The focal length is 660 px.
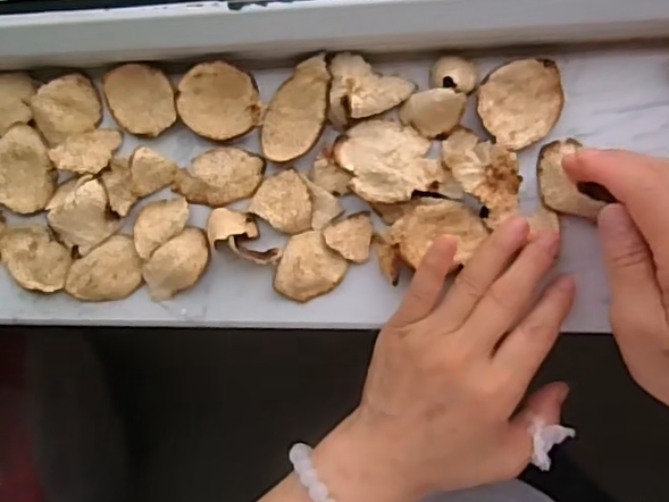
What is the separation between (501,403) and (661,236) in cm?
10.5

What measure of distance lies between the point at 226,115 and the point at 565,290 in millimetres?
212

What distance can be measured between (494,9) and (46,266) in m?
0.29

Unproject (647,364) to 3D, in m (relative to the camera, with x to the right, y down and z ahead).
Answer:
(0.142, 0.051, 0.317)

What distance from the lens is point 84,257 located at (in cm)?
38.6

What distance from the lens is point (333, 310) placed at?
1.254 ft

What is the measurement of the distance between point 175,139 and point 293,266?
0.11 m

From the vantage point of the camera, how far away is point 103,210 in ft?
1.26

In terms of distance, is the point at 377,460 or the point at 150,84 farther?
the point at 150,84

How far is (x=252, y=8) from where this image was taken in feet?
1.17

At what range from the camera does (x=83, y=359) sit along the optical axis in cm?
100.8

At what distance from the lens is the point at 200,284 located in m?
0.39

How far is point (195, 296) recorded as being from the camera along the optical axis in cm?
38.7

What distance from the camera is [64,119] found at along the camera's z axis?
1.279 feet

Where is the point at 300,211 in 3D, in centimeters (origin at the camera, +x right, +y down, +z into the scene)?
(-2.0, -2.2, 37.7)

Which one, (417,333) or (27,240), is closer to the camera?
(417,333)

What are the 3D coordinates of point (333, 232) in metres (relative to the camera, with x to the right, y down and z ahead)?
(-0.001, -0.011, 0.376)

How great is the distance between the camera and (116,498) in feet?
3.31

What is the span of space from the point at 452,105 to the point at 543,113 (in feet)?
0.17

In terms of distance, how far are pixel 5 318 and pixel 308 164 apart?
8.24 inches
